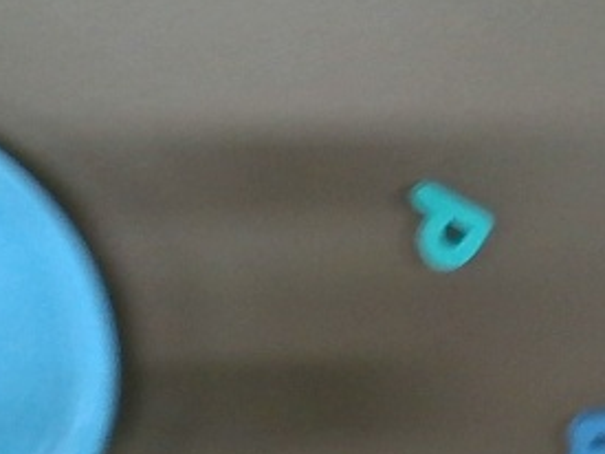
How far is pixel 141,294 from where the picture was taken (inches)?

Around 12.8 inches.

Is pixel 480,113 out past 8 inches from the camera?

Yes.

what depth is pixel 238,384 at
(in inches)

Around 13.2 inches.

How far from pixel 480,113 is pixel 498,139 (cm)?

Around 1.2 centimeters.

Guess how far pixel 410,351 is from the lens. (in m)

Around 0.337 meters.

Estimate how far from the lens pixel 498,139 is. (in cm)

Around 32.0 centimeters.

